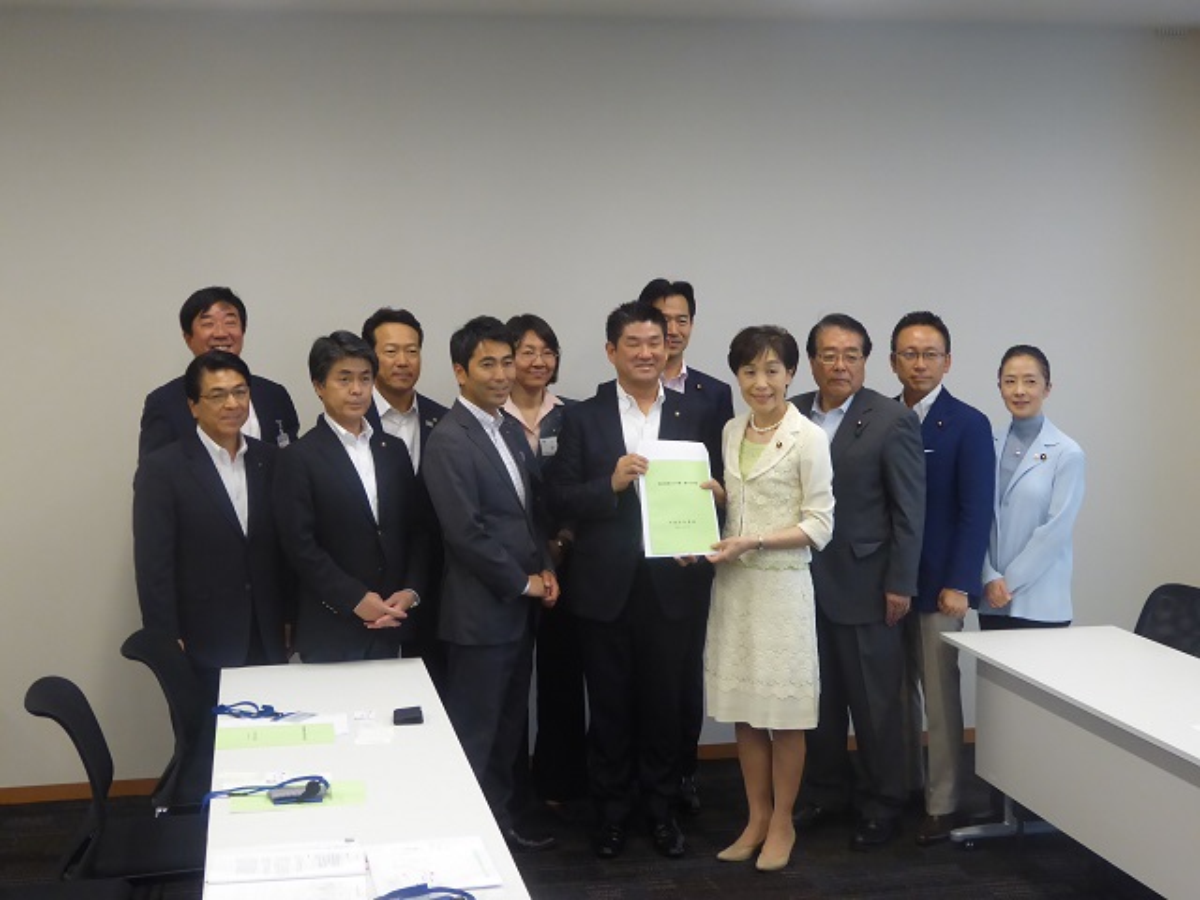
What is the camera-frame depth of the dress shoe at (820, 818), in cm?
660.0
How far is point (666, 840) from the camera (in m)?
6.28
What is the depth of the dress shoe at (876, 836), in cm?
636.9
